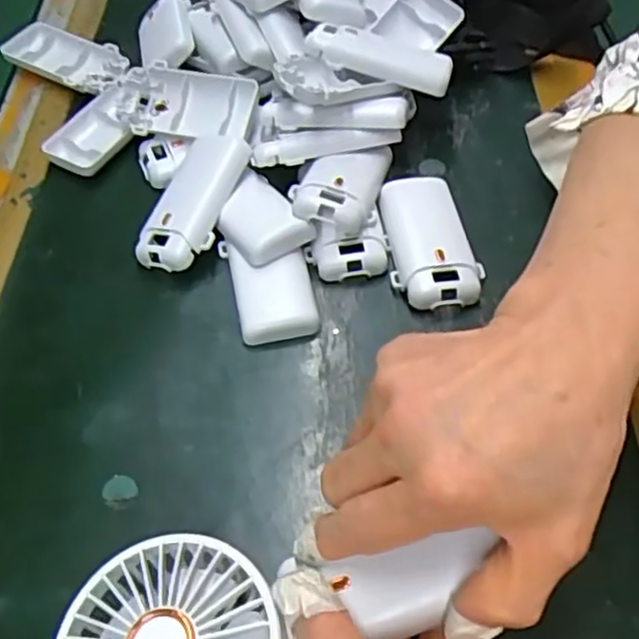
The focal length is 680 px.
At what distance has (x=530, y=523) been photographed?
0.215m

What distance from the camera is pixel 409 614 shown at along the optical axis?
245mm

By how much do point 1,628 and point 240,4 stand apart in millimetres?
402

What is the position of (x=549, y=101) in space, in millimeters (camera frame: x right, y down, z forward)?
(166, -159, 506)

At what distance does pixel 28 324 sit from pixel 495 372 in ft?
0.905

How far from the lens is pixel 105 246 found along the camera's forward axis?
0.421 metres

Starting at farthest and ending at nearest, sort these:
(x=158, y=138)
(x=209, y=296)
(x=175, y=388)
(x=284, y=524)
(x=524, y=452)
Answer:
(x=158, y=138) > (x=209, y=296) > (x=175, y=388) > (x=284, y=524) > (x=524, y=452)

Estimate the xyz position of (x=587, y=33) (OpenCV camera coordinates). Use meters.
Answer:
(0.184, -0.197, 0.483)

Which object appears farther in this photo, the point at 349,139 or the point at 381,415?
the point at 349,139

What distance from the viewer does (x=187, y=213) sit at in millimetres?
399

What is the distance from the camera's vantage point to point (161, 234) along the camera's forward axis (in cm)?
39.7

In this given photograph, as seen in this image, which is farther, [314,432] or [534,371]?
[314,432]

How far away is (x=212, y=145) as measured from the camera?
0.426m

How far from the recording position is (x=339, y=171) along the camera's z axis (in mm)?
428

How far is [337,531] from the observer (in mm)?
241

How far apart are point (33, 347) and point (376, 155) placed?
0.235 metres

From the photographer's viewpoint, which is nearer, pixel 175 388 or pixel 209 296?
pixel 175 388

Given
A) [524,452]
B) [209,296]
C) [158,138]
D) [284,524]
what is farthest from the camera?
[158,138]

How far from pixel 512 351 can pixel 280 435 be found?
14.7 cm

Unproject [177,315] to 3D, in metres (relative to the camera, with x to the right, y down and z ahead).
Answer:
(-0.081, -0.002, 0.385)

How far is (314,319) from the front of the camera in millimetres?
374

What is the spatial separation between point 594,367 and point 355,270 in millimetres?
186
